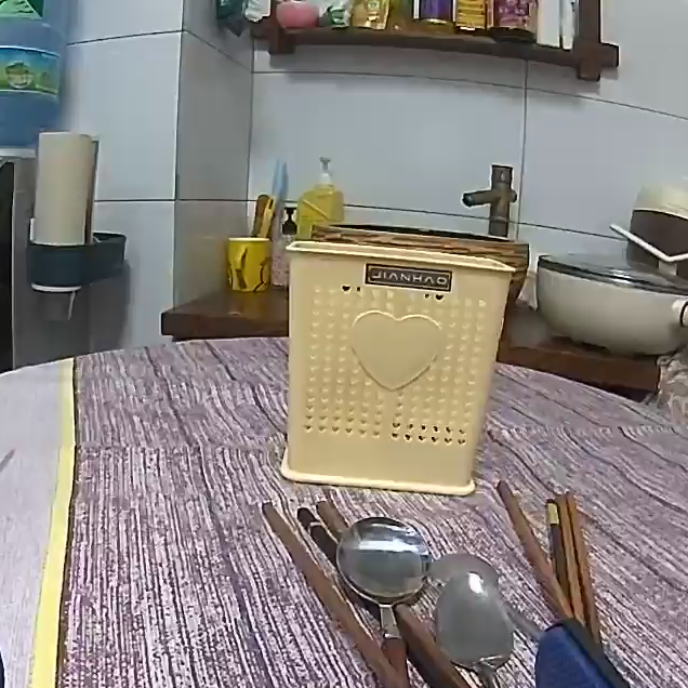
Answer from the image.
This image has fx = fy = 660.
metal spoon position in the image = <475, 635>
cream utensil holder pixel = <394, 361>
